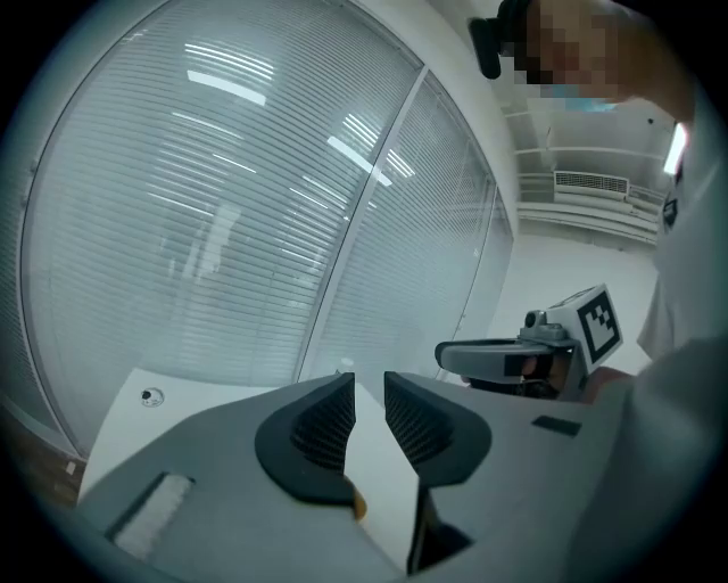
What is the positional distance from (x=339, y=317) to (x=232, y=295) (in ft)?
1.152

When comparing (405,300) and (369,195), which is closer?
(369,195)

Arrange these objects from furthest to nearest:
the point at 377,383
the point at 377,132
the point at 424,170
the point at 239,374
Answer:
the point at 377,383, the point at 424,170, the point at 377,132, the point at 239,374

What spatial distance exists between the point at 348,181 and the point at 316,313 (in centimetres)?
44.2

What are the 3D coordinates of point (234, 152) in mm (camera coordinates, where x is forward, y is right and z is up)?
(297, -328, 348)

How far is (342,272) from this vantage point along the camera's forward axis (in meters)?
0.575

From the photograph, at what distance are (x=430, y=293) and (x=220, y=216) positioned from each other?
3.030 feet

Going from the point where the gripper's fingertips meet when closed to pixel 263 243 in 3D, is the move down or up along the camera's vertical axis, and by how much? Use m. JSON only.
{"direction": "up", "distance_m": 0.180}

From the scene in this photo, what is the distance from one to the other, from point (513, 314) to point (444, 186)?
189.1cm

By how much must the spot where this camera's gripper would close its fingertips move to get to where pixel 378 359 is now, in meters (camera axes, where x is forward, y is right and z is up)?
(0.678, 0.052, -0.277)

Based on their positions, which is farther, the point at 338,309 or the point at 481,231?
the point at 481,231

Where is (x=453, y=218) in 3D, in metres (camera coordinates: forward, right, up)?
(0.864, 0.493, 0.409)

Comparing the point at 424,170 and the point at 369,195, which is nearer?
the point at 369,195

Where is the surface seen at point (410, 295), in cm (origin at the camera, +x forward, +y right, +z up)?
(79.7, 21.0, -2.3)

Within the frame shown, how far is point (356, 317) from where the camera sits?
65.5cm

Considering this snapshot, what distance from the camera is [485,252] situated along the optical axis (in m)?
1.220

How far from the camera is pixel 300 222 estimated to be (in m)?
0.454

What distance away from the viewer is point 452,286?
1008 millimetres

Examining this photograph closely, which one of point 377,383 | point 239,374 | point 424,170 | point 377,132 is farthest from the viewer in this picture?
point 377,383

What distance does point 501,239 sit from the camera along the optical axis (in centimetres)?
144.8

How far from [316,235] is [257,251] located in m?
0.175

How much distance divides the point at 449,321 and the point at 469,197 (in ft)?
2.751

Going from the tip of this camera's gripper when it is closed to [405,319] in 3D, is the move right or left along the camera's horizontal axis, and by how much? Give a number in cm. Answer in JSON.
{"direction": "right", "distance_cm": 18.8}

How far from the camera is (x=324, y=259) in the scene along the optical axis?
0.525m

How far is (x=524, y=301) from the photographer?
1668mm

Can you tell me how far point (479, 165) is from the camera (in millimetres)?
956

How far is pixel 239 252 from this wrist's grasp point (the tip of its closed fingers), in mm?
455
